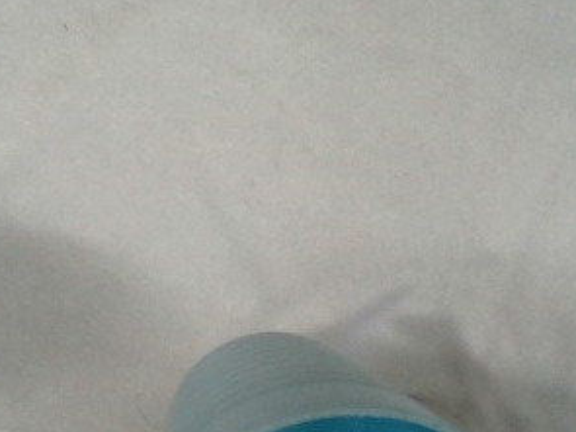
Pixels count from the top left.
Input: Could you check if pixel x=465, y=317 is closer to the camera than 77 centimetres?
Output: yes
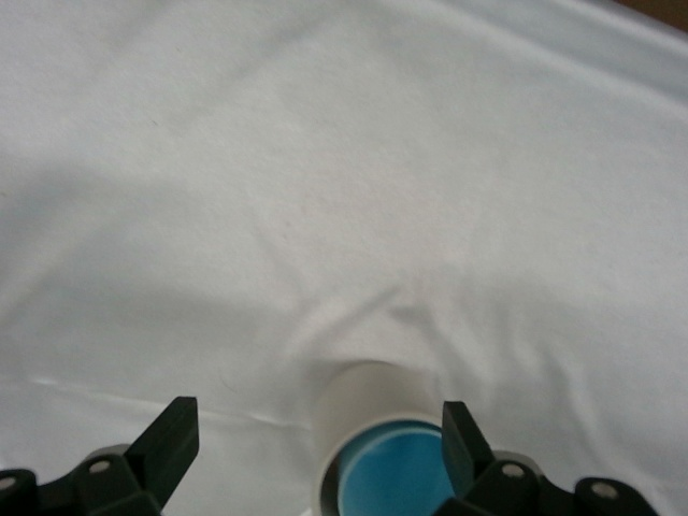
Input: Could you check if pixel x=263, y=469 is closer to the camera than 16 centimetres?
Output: no
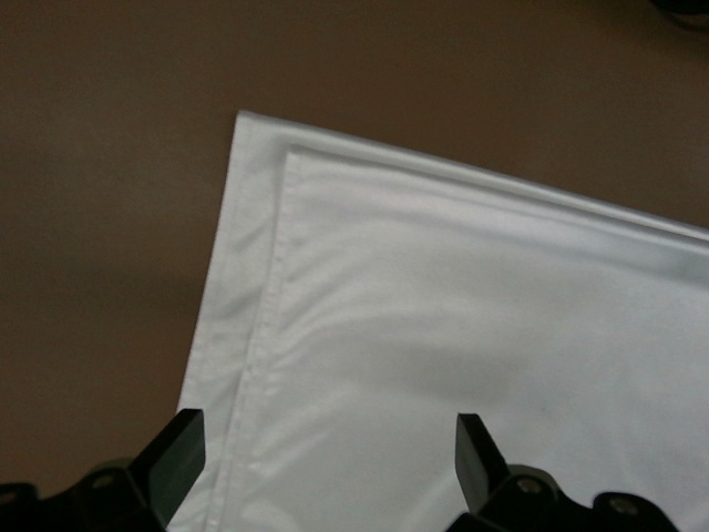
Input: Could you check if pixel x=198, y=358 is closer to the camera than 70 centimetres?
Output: yes
